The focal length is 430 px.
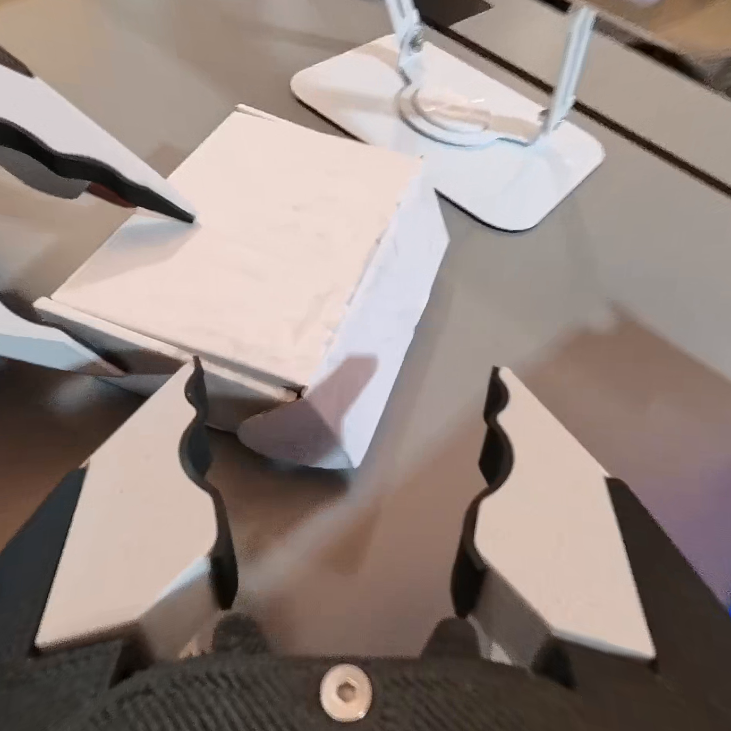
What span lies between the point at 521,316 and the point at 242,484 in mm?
187

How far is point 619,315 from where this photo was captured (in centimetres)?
27.8

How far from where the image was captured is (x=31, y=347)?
146 millimetres

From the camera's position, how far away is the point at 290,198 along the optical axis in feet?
0.64

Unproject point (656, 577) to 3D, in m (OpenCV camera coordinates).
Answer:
(0.045, 0.034, 0.066)

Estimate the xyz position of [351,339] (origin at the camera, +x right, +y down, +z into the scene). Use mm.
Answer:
(-6, -9, 166)

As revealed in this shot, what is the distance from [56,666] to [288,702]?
0.105ft

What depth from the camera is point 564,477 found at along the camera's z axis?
0.281 feet

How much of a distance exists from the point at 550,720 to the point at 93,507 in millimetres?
77

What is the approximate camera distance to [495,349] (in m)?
0.25

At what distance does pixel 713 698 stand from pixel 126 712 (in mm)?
70

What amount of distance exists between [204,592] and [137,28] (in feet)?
1.48

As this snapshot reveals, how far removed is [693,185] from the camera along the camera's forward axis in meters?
0.37

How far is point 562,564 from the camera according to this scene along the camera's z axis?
68 millimetres

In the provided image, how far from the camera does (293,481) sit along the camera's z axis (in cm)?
18.7

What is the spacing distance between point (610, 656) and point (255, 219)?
0.599 ft

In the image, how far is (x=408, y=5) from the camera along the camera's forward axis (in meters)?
0.35

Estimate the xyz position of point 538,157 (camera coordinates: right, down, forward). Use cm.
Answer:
(13.3, -15.8, 35.2)
